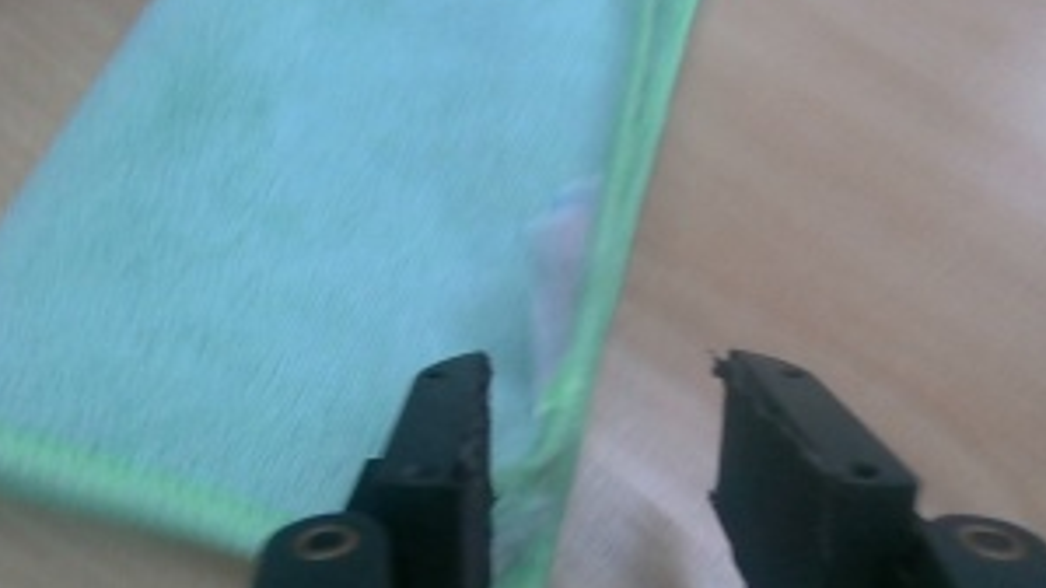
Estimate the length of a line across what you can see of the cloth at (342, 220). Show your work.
Real size ≈ 12.9 cm
Opposite edges: (54, 145), (616, 291)
Size in pixels = √((616 − 54)² + (291 − 145)²) = 581 px
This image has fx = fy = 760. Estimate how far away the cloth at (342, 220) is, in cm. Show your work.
Distance from the camera = focal length × real size / size in pixels = 760 × 12.9 / 581 = 16.9 cm
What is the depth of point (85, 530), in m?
0.14
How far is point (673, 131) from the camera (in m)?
0.17
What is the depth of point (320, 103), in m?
0.17
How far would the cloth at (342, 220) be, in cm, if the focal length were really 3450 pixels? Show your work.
Distance from the camera = focal length × real size / size in pixels = 3450 × 12.9 / 581 = 76.6 cm
